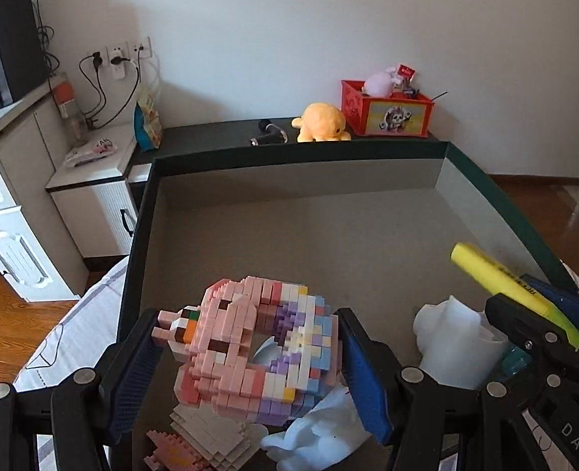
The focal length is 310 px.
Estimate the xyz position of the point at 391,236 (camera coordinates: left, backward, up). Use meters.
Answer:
(-0.086, -0.251, -0.001)

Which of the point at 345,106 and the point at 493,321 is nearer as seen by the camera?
the point at 493,321

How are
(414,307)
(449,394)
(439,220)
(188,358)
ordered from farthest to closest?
(439,220), (414,307), (188,358), (449,394)

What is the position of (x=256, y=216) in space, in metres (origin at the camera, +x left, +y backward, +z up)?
(0.027, -0.257, 0.016)

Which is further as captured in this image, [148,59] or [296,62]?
[296,62]

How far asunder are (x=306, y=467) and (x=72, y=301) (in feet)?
3.900

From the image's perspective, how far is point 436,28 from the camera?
1030 mm

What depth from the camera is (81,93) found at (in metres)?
0.903

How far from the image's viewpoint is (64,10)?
0.678m

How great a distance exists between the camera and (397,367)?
0.082 metres

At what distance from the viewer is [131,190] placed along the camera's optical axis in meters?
0.877

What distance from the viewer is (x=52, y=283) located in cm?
86.5

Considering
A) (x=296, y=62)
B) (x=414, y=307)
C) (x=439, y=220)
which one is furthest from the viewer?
(x=296, y=62)

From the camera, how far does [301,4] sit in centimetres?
90.9

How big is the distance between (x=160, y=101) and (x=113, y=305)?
3.573 ft

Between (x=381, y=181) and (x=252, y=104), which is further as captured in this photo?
(x=252, y=104)

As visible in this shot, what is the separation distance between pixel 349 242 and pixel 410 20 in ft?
4.155

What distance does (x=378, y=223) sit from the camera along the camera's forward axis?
0.858 feet

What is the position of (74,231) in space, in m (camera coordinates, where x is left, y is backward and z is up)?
(0.762, -0.921, 0.011)

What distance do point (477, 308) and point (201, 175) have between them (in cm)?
24.0

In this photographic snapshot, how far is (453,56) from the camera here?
113.3 cm

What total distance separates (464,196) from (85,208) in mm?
1029

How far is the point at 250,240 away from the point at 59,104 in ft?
3.540
